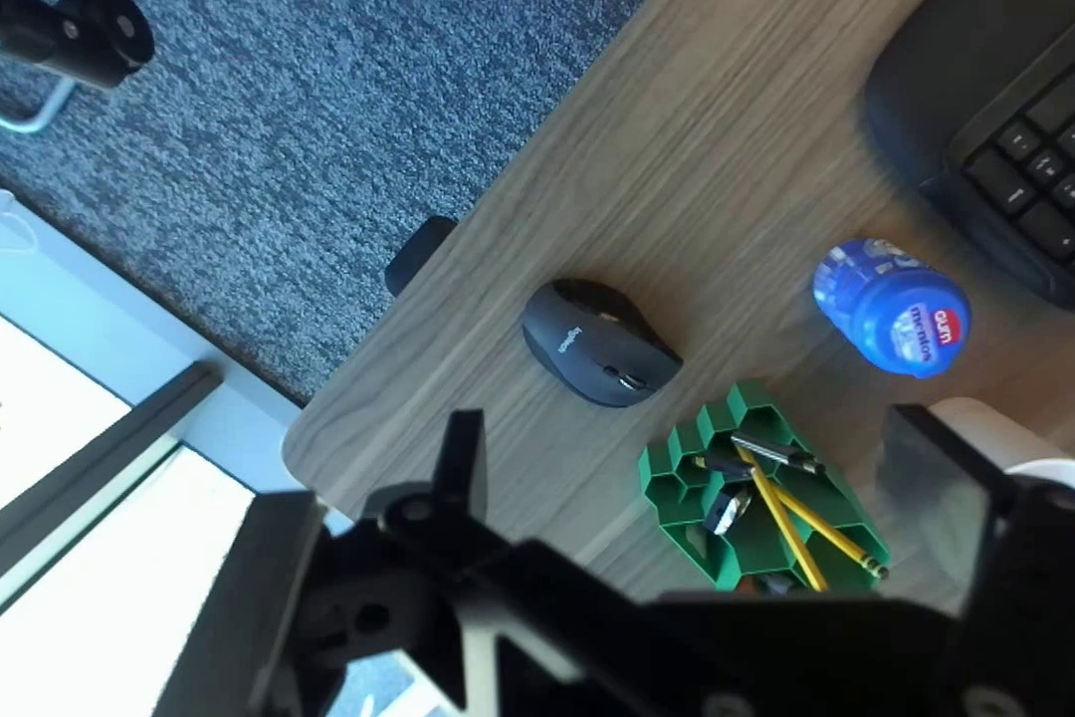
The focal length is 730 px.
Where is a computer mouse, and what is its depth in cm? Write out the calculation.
Pixel: (593, 342)
Edges: (541, 288), (649, 395)
Span in the image = sqrt((649 - 541)**2 + (395 - 288)**2) = 152 px
Physical span ~ 9.9 cm
Depth = focal length * physical span / span in the image = 730 * 9.9 / 152 = 47.5 cm
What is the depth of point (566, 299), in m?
0.46
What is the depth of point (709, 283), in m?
0.47
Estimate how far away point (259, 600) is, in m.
0.09
